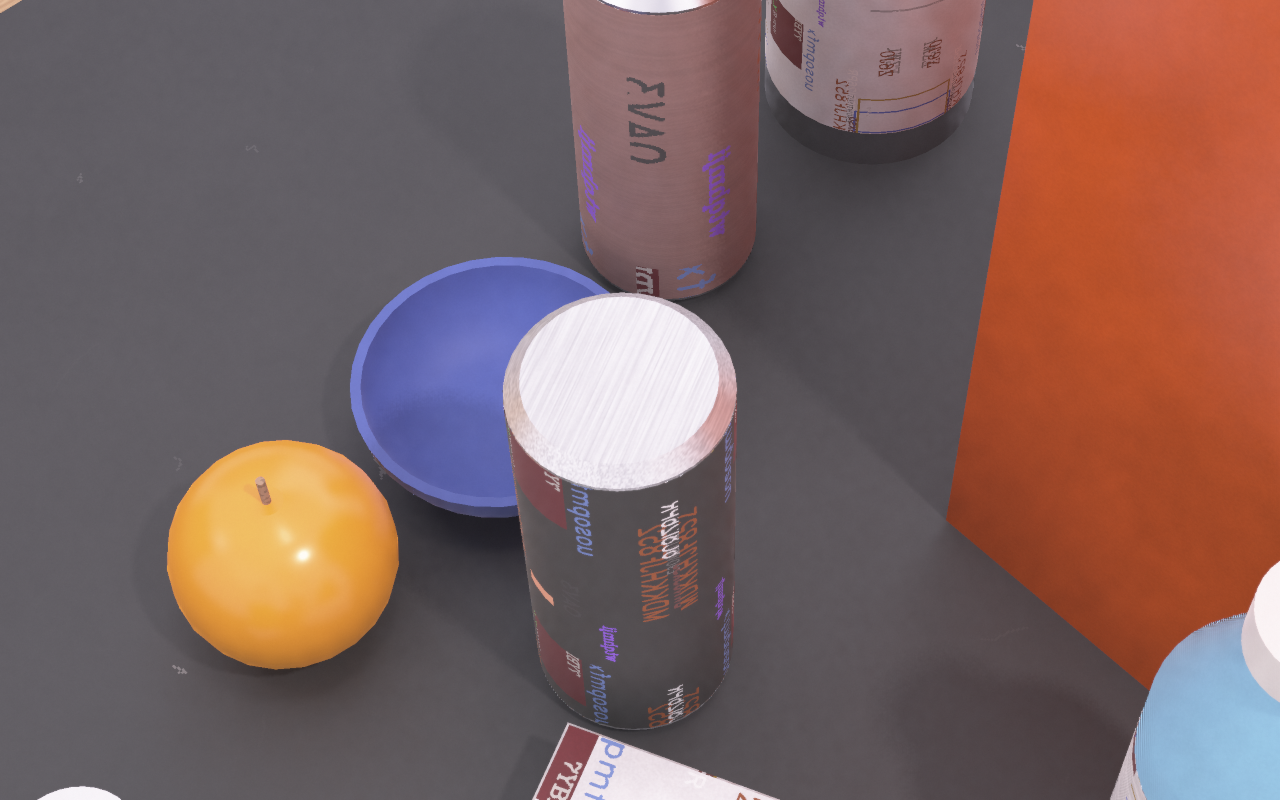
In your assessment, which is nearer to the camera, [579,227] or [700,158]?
[700,158]

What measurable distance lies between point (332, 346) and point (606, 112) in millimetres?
122

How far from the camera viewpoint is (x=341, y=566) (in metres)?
0.595

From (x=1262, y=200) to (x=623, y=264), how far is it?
0.258 meters

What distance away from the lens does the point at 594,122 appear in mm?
633

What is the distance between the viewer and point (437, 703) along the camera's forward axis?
0.624 meters

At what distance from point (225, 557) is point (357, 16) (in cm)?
23.8

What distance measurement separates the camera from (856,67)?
0.683 m

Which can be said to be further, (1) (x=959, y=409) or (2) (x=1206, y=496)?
(1) (x=959, y=409)

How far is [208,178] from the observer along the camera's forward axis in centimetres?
72.5

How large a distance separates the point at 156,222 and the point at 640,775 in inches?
9.89

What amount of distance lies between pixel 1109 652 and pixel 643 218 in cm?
17.7

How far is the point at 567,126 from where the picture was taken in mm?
732

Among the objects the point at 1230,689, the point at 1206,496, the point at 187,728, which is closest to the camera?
the point at 1230,689

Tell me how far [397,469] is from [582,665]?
0.084 metres

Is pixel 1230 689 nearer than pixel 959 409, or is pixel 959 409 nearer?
pixel 1230 689

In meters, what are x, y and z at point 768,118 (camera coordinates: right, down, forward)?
(0.041, -0.089, 0.732)

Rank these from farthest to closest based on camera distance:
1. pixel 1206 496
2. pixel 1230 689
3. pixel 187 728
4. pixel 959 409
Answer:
1. pixel 959 409
2. pixel 187 728
3. pixel 1206 496
4. pixel 1230 689

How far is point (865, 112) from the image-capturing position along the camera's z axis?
2.295 feet

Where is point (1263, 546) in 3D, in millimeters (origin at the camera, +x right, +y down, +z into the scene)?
(144, 34, 533)

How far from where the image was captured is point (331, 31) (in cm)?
75.7

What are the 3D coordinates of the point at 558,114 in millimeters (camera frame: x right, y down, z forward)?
(-26, -91, 735)

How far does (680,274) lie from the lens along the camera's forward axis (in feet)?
2.226
